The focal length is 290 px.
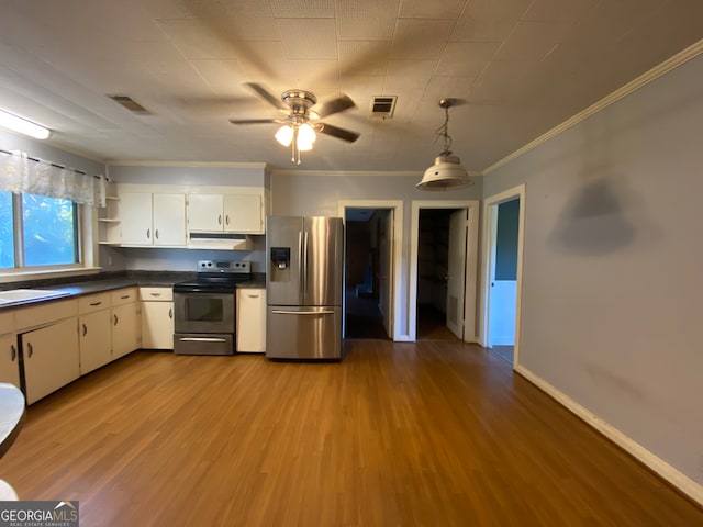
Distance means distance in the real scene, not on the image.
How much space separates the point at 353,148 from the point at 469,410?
274cm

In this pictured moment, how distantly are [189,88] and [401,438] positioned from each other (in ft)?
9.41

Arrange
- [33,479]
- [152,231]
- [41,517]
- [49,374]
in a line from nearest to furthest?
[41,517] < [33,479] < [49,374] < [152,231]

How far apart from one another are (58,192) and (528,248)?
499 cm

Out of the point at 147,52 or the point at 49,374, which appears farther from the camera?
the point at 49,374

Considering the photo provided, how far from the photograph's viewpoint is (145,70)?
6.10ft

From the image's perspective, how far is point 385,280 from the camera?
496 cm

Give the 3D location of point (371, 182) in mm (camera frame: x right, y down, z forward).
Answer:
(283, -1125, 4105)

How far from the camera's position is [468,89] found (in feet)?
6.57

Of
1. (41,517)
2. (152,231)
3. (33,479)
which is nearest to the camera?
(41,517)

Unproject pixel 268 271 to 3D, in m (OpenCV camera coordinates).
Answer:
(-0.96, 0.10, 3.41)

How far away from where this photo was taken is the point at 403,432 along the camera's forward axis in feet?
7.07

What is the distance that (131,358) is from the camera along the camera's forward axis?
343 cm

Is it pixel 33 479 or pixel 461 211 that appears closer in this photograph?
pixel 33 479

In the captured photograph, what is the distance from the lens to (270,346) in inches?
135

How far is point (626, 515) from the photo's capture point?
1502 millimetres

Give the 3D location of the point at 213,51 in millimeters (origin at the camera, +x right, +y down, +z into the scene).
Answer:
(-781, -1205, 1670)

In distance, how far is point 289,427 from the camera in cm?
218

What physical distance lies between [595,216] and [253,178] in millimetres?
3603

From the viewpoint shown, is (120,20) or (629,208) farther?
(629,208)

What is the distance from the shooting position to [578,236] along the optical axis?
239cm

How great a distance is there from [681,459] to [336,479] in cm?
195

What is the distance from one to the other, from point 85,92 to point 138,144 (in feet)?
3.60
